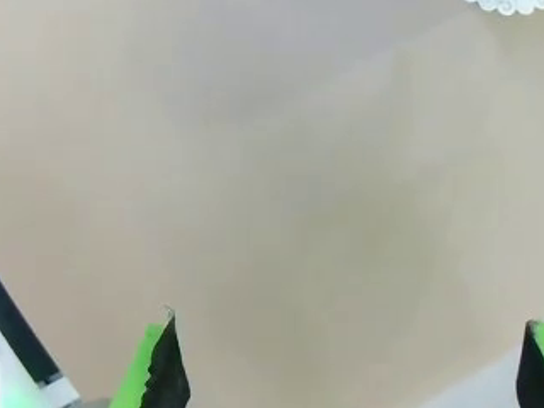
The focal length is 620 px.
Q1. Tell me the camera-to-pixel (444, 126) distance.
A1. Depth: 13.4 in.

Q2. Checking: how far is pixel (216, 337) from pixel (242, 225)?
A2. Approximately 2.8 in.

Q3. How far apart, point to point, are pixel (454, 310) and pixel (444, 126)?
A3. ~4.4 in

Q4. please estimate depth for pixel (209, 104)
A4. Its depth is about 13.6 in.

